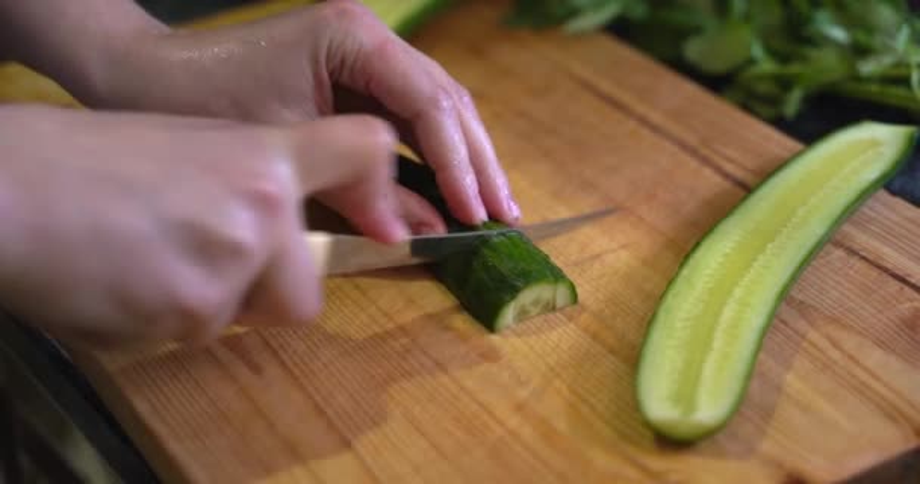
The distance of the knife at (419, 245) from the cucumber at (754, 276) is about 14.1 centimetres.
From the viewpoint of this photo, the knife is 62.6 centimetres away.
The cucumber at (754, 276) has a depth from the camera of 63.2 centimetres.
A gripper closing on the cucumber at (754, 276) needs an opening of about 4.2 centimetres.
